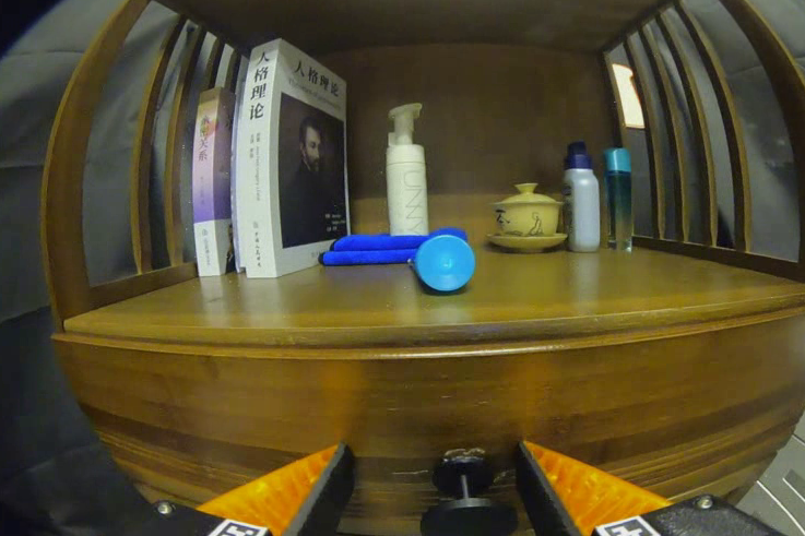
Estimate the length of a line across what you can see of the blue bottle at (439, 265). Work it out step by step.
Physical size ≈ 3.5 cm
Edges: (412, 265), (475, 265)
Apparent size = 475 - 412 = 63 px
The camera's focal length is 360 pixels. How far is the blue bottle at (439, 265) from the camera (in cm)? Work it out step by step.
Depth = focal length · physical size / apparent size = 360 · 3.5 / 63 = 20.0 cm
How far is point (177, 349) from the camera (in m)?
0.136
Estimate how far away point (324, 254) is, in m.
0.335
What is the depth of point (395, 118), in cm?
35.1
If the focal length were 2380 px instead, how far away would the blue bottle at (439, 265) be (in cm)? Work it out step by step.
Depth = focal length · physical size / apparent size = 2380 · 3.5 / 63 = 132.2 cm
